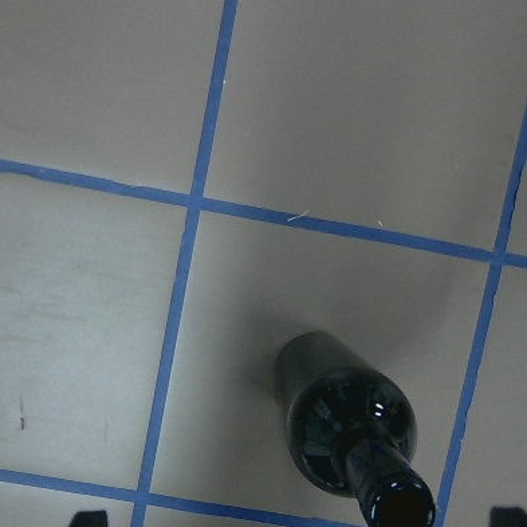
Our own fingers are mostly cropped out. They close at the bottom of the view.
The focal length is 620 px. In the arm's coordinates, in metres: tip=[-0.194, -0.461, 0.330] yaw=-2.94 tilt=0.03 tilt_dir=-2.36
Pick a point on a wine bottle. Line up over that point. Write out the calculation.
Wine bottle: pixel (352, 419)
Going straight down, the gripper lands at: (252, 335)
Gap right in the picture ≈ 0.045 m
Gap up in the picture ≈ -0.018 m
Picture right, in the arm's axes = (cos(yaw), sin(yaw)) = (cos(-2.94), sin(-2.94)) = (-0.980, -0.200)
Picture up, in the arm's axes = (-sin(yaw), cos(yaw)) = (0.200, -0.980)
Move = gap right × picture right + gap up × picture up = 0.045 × (-0.980, -0.200) + (-0.018) × (0.200, -0.980) = (-0.048, 0.009) m
New position = tip + move = (-0.194, -0.461) + (-0.048, 0.009) = (-0.242, -0.452) m
Distance to move = √((-0.048)² + 0.009²) = 0.049 m
Lined up before the move (within 0.02 m)? 0.049 ≥ 0.02, so no
